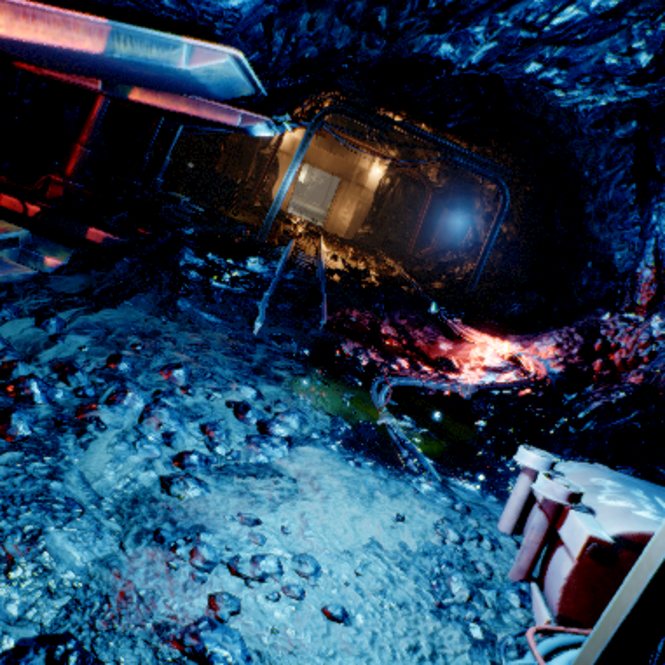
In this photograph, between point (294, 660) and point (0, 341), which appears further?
point (0, 341)

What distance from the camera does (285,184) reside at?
13.7 metres

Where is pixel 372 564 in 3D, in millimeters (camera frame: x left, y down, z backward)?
(-213, 1266, -2890)

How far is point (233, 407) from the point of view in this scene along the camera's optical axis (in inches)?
169

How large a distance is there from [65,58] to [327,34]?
8.57 ft

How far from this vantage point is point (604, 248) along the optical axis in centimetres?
1022

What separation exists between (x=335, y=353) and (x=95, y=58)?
4079 millimetres

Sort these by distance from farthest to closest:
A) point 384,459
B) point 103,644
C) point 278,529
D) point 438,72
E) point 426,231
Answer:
point 426,231 → point 438,72 → point 384,459 → point 278,529 → point 103,644

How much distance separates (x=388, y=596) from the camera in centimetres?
268

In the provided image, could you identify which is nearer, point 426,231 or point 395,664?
point 395,664

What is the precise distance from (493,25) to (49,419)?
16.8ft

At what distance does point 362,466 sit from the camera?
418 cm

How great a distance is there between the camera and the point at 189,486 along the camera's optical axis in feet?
9.59

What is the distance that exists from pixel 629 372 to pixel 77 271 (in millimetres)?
6968

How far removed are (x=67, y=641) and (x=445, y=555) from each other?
89.8 inches

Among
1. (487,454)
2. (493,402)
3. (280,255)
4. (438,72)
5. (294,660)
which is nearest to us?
(294,660)

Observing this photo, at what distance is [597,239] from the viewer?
1035 cm

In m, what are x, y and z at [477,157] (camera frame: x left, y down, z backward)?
(-3.25, -3.85, -13.73)

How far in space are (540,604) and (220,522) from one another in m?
1.86

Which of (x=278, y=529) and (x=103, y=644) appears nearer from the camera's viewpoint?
(x=103, y=644)

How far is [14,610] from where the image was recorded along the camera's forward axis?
174 cm

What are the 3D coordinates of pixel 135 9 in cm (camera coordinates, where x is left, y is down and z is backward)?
(132, -208, -394)

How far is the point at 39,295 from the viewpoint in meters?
4.64
